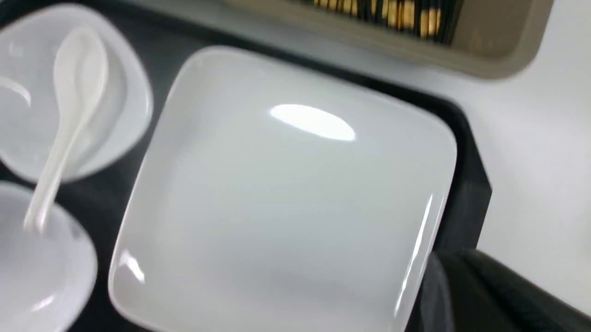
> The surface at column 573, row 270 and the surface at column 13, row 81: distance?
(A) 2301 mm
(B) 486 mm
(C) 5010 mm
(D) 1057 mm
B
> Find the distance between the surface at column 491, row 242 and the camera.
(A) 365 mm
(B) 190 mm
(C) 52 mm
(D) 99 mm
A
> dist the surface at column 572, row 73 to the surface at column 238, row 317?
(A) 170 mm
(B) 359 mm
B
